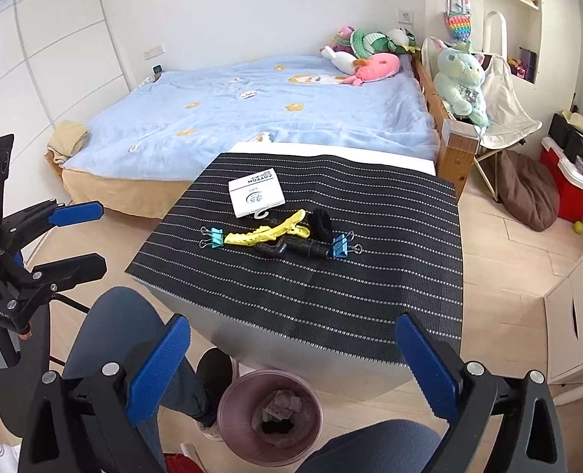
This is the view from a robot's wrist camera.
Question: What's the depth to the surface at column 494, row 330, in cm? No need to be exact. Number only.
Answer: 59

Question: Please tell me the depth of the surface at column 327, row 426 as seen from the camera. (in cm) No need to be exact. Number only.
Answer: 52

Question: How far from the camera would you say the surface at column 282, row 391 is, in cm? No need to be exact. Number only.
Answer: 57

Question: Less than 6 cm between the lens and the surface at column 407, row 339?
Answer: Nope.

Question: Please tell me the depth of the surface at column 115, row 232 as seen from the camera. (in cm) No need to be exact. Number only.
Answer: 113

Question: Which is more close to camera, the surface at column 176, row 196 or the surface at column 179, row 265?
Answer: surface at column 179, row 265

